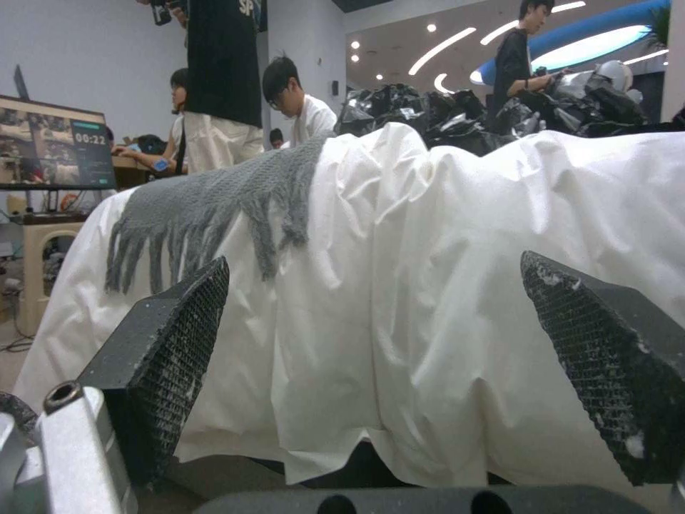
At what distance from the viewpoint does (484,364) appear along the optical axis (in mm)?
271

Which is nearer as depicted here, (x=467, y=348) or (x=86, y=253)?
(x=467, y=348)

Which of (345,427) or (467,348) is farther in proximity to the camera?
(345,427)

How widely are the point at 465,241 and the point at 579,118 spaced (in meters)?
0.71

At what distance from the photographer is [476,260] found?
0.908 ft

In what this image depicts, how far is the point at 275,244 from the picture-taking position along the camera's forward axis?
413 millimetres

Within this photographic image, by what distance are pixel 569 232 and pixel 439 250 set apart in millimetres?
101

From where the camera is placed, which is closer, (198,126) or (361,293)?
(361,293)

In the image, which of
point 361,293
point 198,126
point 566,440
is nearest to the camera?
point 566,440

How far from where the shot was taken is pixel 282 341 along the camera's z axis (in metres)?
0.40

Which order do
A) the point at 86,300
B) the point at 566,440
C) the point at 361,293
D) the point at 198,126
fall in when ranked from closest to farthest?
the point at 566,440, the point at 361,293, the point at 86,300, the point at 198,126

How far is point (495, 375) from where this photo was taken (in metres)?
0.27

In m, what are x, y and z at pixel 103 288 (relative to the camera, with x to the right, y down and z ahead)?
(-0.399, 0.040, 0.566)

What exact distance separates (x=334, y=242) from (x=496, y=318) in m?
0.17

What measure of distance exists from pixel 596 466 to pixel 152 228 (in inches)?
22.96

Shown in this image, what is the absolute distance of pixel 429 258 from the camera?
30.4 cm

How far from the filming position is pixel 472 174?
307 mm

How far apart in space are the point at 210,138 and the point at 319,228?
3.059 ft

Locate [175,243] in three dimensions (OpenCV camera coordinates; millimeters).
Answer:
(-246, -14, 500)

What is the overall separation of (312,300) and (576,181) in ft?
0.87

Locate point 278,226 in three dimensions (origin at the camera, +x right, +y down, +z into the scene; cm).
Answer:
(-7.7, -2.7, 41.2)

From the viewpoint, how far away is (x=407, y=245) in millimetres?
319

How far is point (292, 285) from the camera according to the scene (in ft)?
1.28
